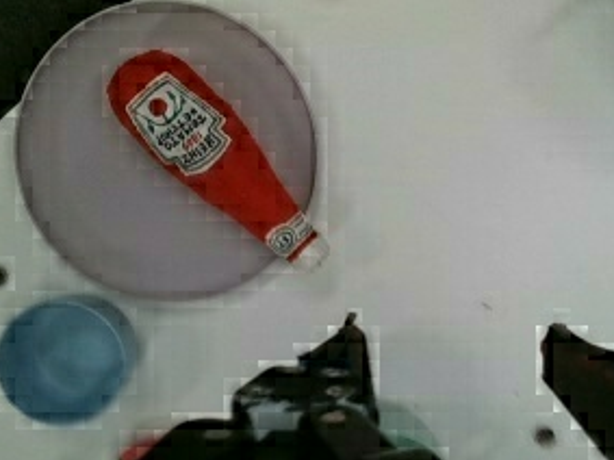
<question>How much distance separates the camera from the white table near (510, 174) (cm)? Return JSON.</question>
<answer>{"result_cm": 54.9}</answer>
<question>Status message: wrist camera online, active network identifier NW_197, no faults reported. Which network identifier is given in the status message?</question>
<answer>The network identifier given is NW_197.</answer>
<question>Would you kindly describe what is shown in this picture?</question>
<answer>The picture shows a white surface holding a round greyish-mauve plate with a red Heinz tomato ketchup bottle on it and a blue cup nearby, with dark gripper parts visible along the lower and right edges.</answer>
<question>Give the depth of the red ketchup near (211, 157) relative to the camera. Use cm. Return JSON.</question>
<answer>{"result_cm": 50.6}</answer>
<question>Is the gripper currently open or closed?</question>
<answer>It appears open.</answer>
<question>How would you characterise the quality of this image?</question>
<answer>The image is of low resolution, with visible blocky compression artefacts and some blur.</answer>
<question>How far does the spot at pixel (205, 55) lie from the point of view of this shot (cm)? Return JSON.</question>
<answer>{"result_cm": 54.3}</answer>
